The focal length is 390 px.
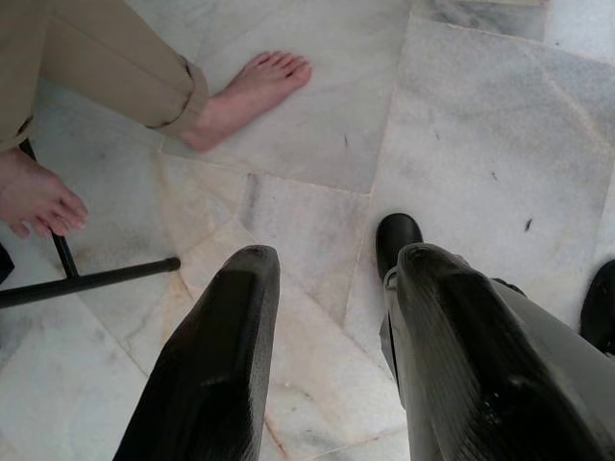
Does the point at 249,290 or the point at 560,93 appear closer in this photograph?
the point at 249,290

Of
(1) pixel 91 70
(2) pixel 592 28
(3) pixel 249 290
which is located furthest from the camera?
(2) pixel 592 28

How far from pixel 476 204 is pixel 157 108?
48.0 cm

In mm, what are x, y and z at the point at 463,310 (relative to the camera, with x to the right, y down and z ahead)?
(26, 14, 67)

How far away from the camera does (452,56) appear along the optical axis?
0.601 meters

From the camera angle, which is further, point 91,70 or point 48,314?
point 48,314

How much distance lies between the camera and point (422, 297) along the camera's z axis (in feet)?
0.268

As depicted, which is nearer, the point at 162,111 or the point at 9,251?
the point at 162,111

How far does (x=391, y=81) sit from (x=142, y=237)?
526mm

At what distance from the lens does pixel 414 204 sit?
0.606 m

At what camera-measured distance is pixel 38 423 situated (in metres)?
0.797

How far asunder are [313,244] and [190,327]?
57.6cm

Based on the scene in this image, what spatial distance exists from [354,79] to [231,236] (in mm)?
339

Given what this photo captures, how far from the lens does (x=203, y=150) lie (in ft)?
2.287

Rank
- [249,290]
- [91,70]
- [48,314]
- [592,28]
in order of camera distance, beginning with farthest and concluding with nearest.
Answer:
[48,314]
[592,28]
[91,70]
[249,290]

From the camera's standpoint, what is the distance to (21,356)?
801 mm

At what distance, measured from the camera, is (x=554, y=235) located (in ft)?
1.863

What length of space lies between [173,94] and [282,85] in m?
0.192

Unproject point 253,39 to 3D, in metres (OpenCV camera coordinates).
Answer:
(-0.099, -0.331, 0.671)

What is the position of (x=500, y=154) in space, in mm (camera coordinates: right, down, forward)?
(286, -116, 585)

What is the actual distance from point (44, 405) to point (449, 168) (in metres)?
0.906

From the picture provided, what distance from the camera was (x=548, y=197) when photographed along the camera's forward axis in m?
0.570

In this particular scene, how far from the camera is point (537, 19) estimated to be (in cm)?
57.8
